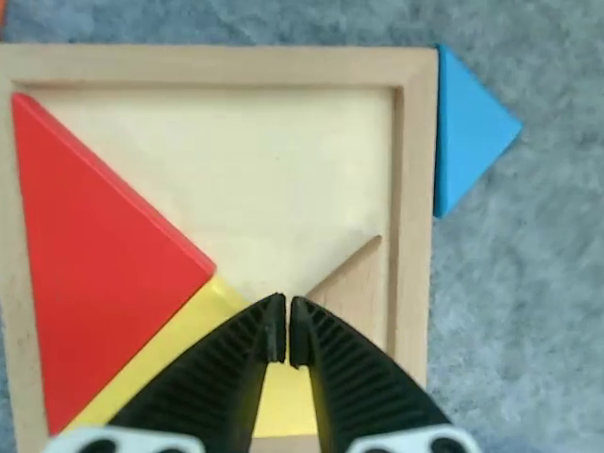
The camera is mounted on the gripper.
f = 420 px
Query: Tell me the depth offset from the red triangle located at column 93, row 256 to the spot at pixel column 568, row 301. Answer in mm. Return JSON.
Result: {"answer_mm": 23}
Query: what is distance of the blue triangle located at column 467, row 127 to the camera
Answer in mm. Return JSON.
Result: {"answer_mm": 125}
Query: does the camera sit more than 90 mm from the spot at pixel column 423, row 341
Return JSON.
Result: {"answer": true}
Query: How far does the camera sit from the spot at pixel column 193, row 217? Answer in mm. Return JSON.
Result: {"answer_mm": 130}
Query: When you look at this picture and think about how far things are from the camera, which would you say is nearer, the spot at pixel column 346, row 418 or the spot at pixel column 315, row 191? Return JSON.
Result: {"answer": "spot at pixel column 346, row 418"}
